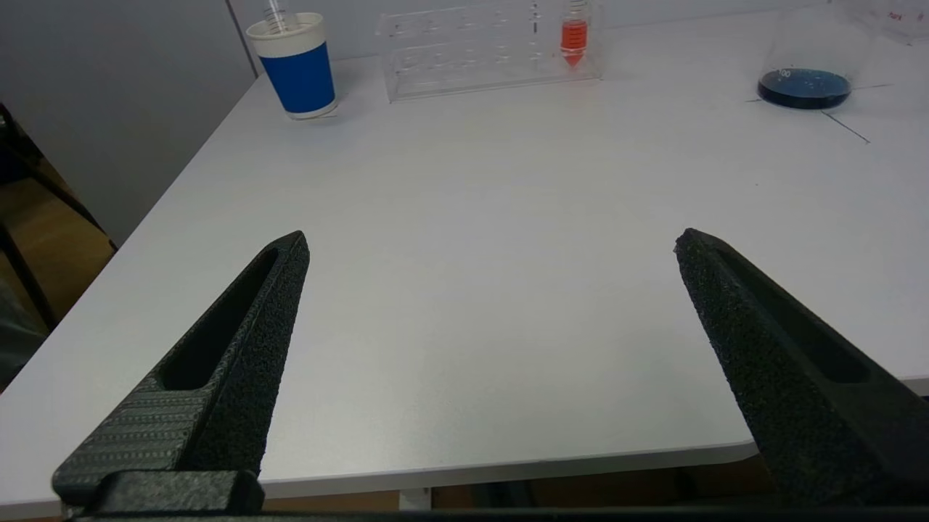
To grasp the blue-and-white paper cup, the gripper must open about 7 cm.
